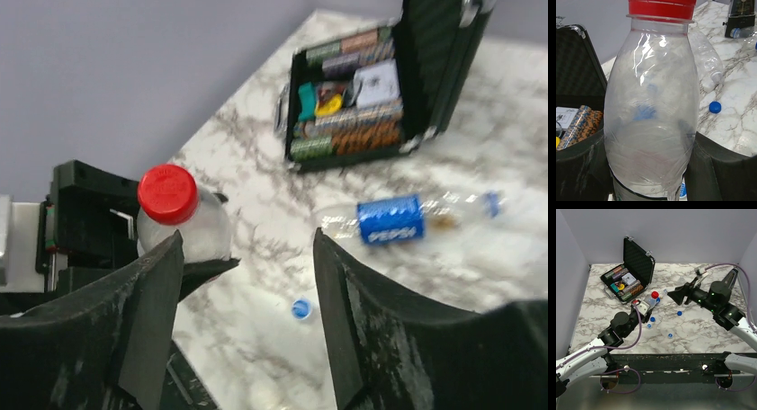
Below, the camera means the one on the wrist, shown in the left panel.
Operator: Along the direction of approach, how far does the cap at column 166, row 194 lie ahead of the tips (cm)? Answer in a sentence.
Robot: The fingertips would draw even with the cap at column 166, row 194 after a forward move of 3.9 cm.
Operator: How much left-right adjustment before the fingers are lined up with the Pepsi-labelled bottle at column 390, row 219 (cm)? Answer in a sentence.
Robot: Compared with the fingertips, the Pepsi-labelled bottle at column 390, row 219 sits off to the side by 16.6 cm to the right.
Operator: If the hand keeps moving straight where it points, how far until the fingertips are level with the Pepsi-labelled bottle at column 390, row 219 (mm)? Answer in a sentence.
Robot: Moving straight along its axis, the tool tip reaches the level of the Pepsi-labelled bottle at column 390, row 219 after 175 mm.
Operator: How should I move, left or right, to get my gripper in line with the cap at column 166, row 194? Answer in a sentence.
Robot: Measured against the claw, the cap at column 166, row 194 lies left.
